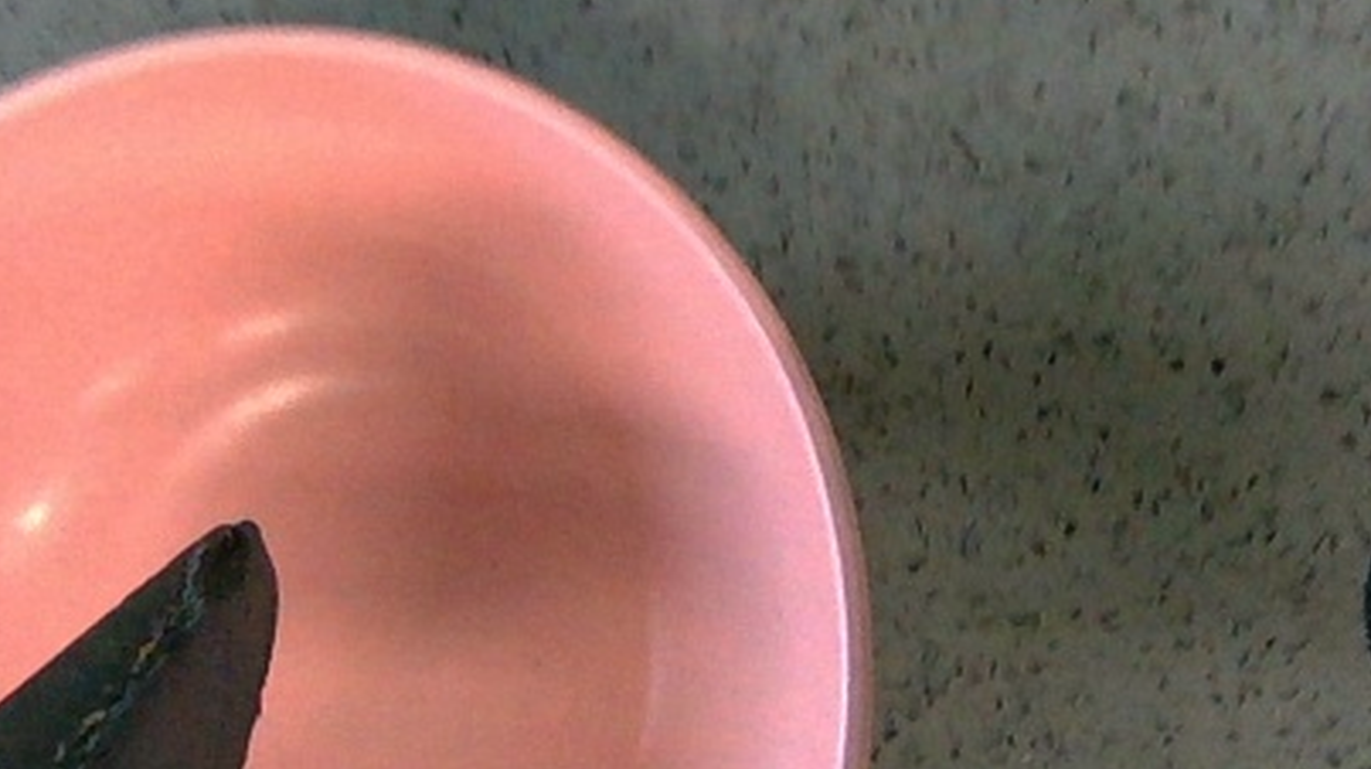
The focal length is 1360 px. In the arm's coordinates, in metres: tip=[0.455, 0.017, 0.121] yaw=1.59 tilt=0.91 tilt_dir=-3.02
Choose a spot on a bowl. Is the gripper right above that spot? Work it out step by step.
Bowl: pixel (338, 290)
Spot straight below the gripper: (791, 607)
Error right in the image ≈ -0.065 m
Error up in the image ≈ 0.048 m
Image right, in the arm's axes = (cos(yaw), sin(yaw)) = (cos(1.59), sin(1.59)) = (-0.019, 1.000)
Image up, in the arm's axes = (-sin(yaw), cos(yaw)) = (-1.000, -0.019)
Move = error right * image right + error up * image up = -0.065 * (-0.019, 1.000) + 0.048 * (-1.000, -0.019) = (-0.047, -0.066) m
Target = tip + move = (0.455, 0.017) + (-0.047, -0.066) = (0.408, -0.049) m
Length of the move = sqrt((-0.047)^2 + (-0.066)^2) = 0.081 m
Lined up (within 0.02 m)? 0.081 >= 0.02, so no
